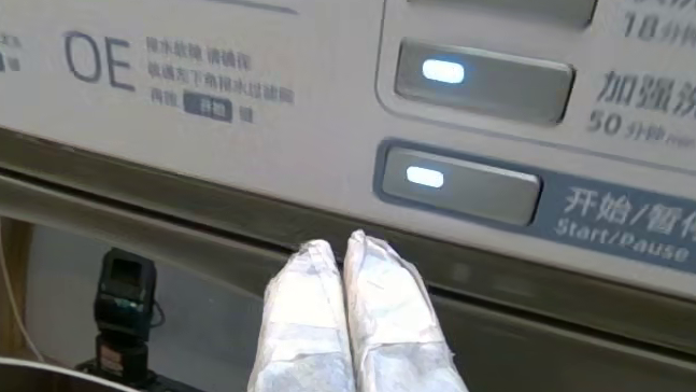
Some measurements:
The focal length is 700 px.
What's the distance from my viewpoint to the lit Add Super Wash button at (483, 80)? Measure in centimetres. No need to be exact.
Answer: 13cm
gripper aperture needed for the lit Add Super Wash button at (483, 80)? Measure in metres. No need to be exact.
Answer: 0.01m
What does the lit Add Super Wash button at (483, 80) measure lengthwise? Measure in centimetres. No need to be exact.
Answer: 3cm
